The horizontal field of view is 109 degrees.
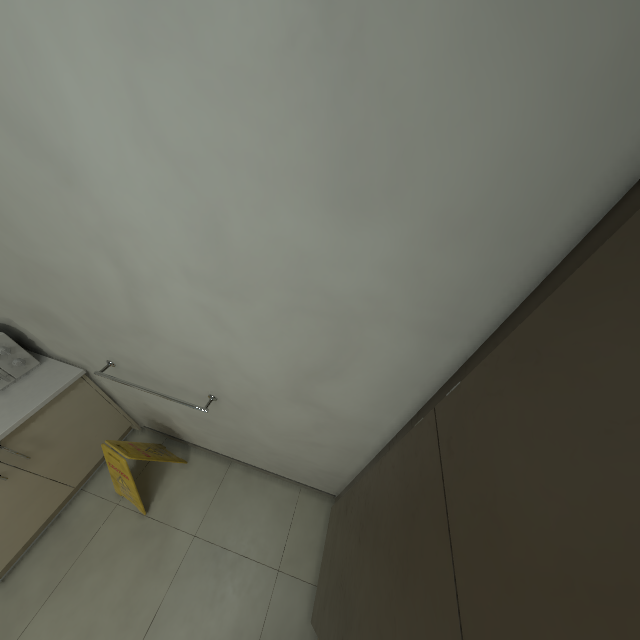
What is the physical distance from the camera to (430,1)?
238 mm

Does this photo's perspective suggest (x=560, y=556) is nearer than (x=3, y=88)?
Yes

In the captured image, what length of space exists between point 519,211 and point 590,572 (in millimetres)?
417

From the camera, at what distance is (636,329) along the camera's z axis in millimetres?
227

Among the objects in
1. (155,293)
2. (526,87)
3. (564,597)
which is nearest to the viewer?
(564,597)

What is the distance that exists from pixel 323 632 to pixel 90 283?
1.718m

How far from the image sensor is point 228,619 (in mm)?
1287

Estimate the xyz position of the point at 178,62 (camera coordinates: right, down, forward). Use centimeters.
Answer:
(-20.4, -37.1, 32.4)

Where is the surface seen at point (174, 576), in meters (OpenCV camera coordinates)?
(-0.890, 1.569, 1.375)

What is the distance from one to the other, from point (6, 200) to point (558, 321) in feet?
4.058

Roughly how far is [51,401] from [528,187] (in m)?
2.079

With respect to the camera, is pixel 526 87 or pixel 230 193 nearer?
pixel 526 87

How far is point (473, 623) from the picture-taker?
1.022ft

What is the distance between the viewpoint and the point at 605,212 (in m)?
0.308

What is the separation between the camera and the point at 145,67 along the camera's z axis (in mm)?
338

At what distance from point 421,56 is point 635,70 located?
216mm

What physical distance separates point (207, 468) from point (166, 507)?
0.311 metres

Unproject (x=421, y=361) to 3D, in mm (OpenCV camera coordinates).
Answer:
(261, 107, 578)

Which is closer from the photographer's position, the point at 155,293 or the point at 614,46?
the point at 614,46

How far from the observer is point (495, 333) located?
462 mm

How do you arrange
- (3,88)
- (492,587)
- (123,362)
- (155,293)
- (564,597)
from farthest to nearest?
1. (123,362)
2. (155,293)
3. (3,88)
4. (492,587)
5. (564,597)

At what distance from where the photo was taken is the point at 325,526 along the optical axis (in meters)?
1.627

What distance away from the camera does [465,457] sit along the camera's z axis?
41.8 centimetres
